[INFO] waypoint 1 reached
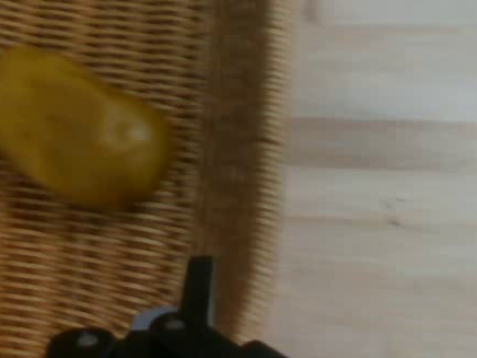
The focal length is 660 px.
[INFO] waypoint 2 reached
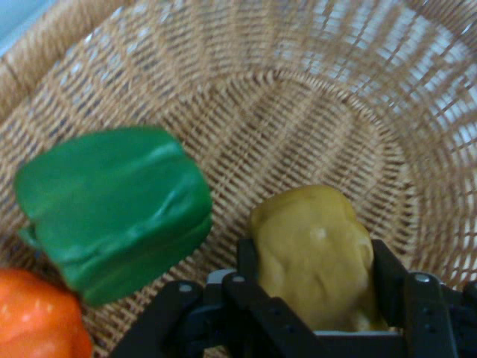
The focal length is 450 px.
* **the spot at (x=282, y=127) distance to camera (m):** 0.28
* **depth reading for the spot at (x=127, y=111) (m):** 0.27
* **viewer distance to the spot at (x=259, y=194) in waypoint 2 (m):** 0.26
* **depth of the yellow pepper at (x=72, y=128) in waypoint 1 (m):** 0.28
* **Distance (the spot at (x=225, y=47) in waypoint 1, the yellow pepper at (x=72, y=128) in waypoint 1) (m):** 0.08
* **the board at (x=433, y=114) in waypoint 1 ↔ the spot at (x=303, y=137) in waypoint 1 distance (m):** 0.06
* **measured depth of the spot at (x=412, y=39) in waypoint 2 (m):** 0.26
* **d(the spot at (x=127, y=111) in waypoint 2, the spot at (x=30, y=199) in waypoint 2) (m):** 0.10
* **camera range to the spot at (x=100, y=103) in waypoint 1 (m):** 0.28
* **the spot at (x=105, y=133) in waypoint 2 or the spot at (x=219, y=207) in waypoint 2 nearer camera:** spot at (x=105, y=133) in waypoint 2
